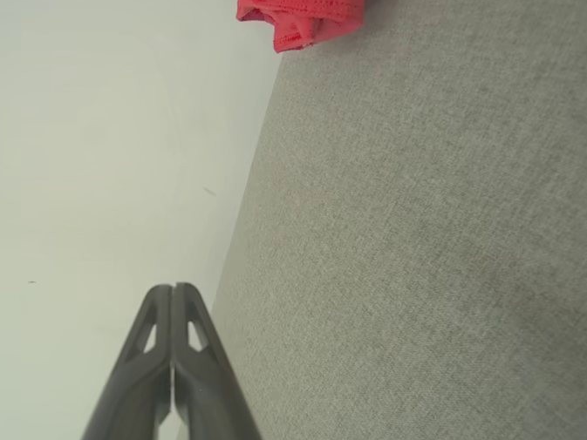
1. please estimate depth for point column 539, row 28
Approx. 17.7 cm
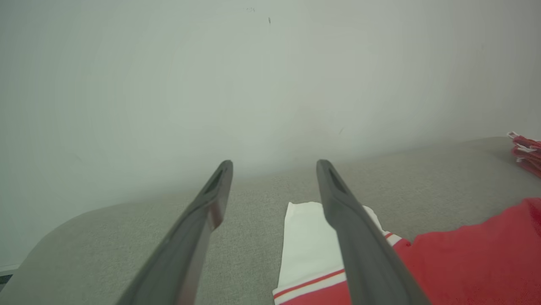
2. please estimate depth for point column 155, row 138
Approx. 41.5 cm
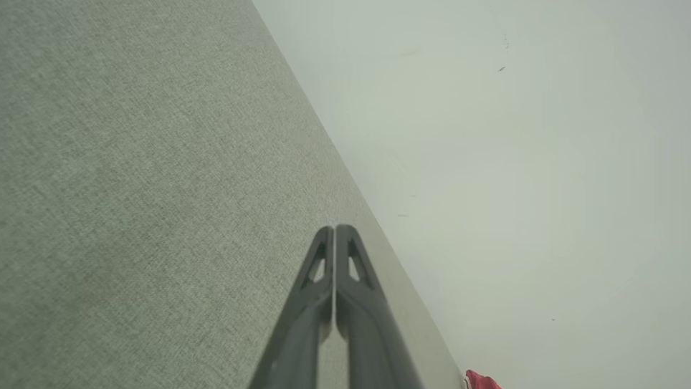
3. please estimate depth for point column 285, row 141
Approx. 34.4 cm
